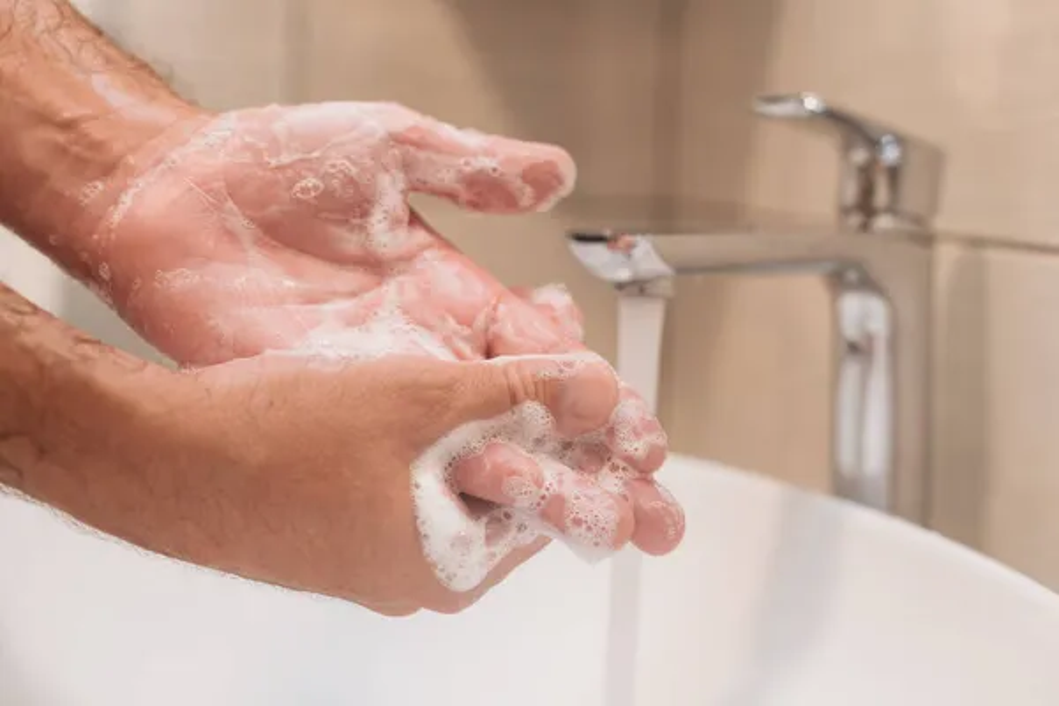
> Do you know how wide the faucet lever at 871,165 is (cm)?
Approx. 4.4 cm.
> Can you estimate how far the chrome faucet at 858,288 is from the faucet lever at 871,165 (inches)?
Approx. 2.5 in.
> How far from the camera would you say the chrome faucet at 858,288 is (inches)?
Approx. 31.7 in.
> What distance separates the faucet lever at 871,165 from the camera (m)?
Approx. 0.828 m.
